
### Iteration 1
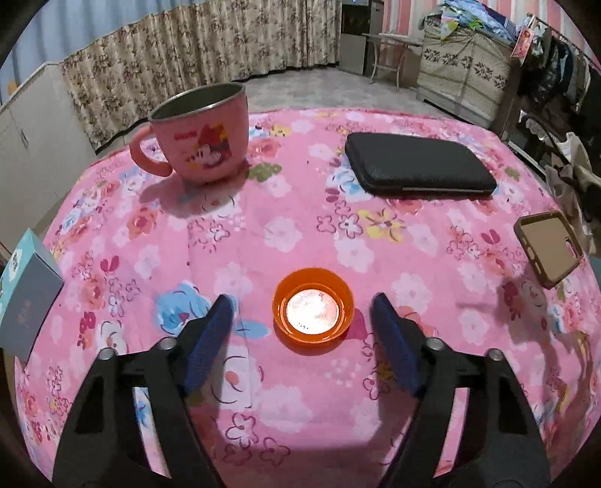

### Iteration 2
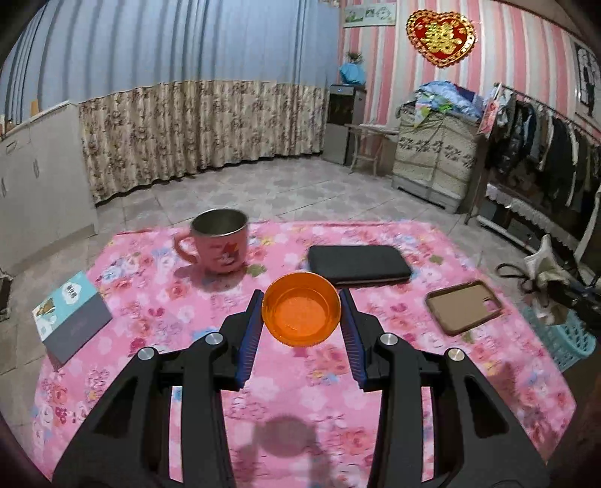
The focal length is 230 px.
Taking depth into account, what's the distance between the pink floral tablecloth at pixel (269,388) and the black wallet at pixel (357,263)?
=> The actual distance between the pink floral tablecloth at pixel (269,388) and the black wallet at pixel (357,263) is close to 21.2 cm.
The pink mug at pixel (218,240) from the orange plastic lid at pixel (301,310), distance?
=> Taking depth into account, the pink mug at pixel (218,240) and the orange plastic lid at pixel (301,310) are 18.2 cm apart.
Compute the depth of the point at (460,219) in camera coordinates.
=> The point at (460,219) sits 173.6 cm from the camera.
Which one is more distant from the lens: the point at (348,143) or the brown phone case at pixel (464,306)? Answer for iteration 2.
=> Checking the point at (348,143) against the brown phone case at pixel (464,306), the farther from the camera turns out to be the point at (348,143).
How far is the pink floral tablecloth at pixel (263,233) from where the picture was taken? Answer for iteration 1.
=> From the lens, the pink floral tablecloth at pixel (263,233) is about 15.0 cm away.
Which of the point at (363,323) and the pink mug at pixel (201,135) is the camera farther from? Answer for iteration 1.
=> Seen from the camera, of the point at (363,323) and the pink mug at pixel (201,135) the further one is the pink mug at pixel (201,135).
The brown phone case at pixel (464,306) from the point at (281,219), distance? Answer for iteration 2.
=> The straight-line distance between the brown phone case at pixel (464,306) and the point at (281,219) is 125.6 cm.
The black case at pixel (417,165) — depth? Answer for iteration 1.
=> The black case at pixel (417,165) sits 17.5 cm from the camera.
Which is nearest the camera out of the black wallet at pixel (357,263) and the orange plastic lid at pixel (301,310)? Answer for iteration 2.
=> Of the black wallet at pixel (357,263) and the orange plastic lid at pixel (301,310), the one in front from the camera's view is the orange plastic lid.
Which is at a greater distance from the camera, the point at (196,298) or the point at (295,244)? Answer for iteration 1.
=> Measured from the camera, the farther of the point at (196,298) and the point at (295,244) is the point at (295,244).
